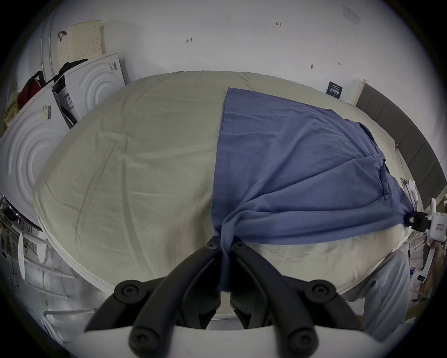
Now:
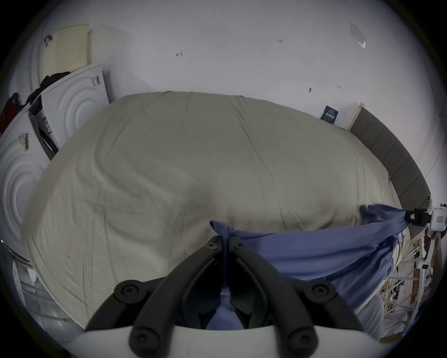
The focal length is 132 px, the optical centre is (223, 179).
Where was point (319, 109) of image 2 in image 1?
[323, 84]
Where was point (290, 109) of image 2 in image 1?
[293, 82]
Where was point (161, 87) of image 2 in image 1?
[174, 69]
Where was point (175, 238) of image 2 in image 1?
[190, 132]
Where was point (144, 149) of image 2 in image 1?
[166, 96]
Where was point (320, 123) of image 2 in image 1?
[323, 93]
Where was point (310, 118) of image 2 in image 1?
[313, 89]
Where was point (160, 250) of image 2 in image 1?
[176, 140]
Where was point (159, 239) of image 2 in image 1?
[175, 134]
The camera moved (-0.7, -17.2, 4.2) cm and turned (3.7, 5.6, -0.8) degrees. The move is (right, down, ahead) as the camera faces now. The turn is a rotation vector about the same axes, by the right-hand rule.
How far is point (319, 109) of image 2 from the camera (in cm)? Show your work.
Match in image 1: (323, 84)
Lens distortion: too large to triangulate
Depth: about 83.2 cm
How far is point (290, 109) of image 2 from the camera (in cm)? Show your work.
Match in image 1: (293, 82)
Lens distortion: too large to triangulate
Depth: about 73.2 cm
